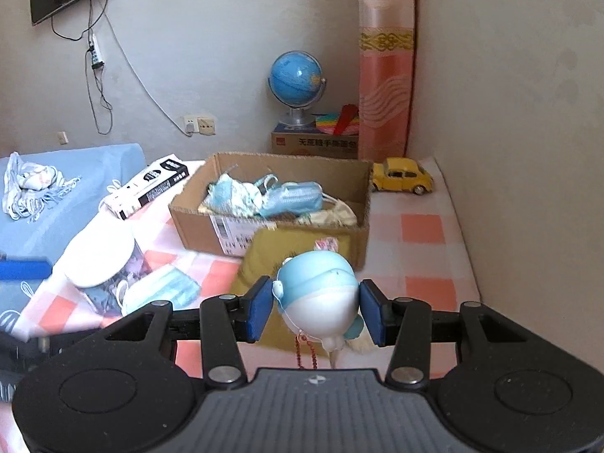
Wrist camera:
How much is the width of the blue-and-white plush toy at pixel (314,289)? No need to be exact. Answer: 37 millimetres.
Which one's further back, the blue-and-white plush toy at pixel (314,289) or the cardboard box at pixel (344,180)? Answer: The cardboard box.
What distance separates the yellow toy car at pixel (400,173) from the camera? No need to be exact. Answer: 443 millimetres.
